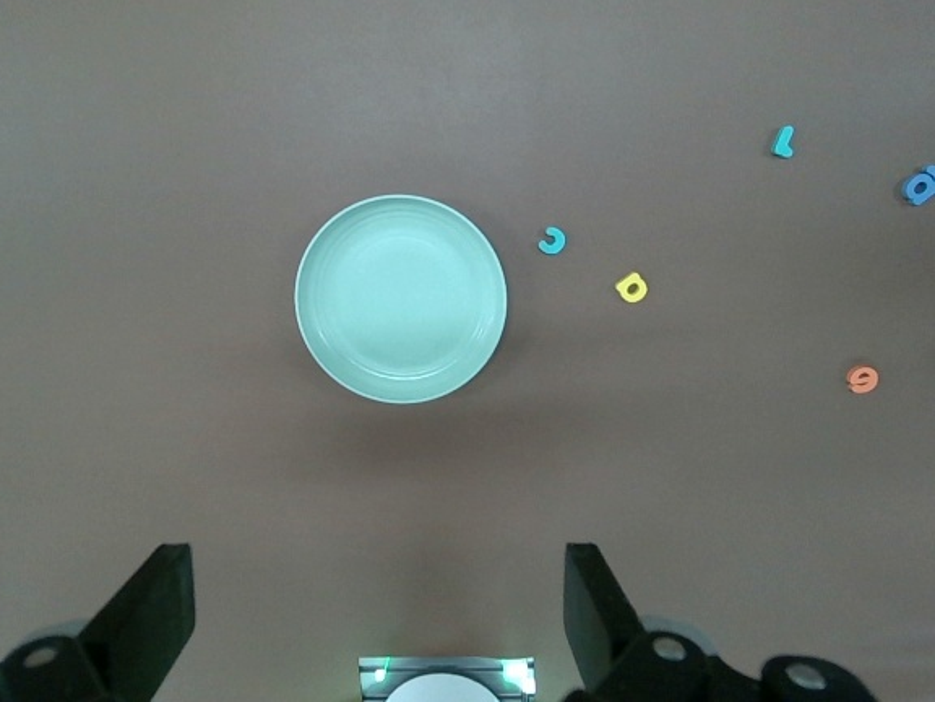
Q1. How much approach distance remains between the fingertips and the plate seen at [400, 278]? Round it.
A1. 17 inches forward.

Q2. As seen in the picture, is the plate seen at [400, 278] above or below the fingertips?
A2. Above.

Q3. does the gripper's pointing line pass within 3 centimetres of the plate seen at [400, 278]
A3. nope

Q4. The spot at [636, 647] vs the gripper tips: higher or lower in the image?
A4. Lower.

